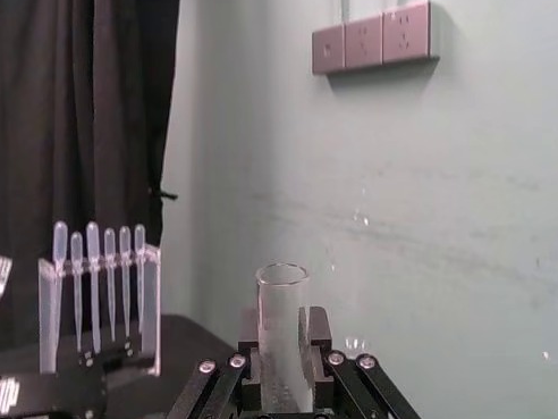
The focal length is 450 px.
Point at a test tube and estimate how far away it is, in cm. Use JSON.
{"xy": [282, 308], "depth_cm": 14.7}
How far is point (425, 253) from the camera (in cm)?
76.1
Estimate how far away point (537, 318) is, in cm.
62.5
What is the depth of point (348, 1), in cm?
87.3
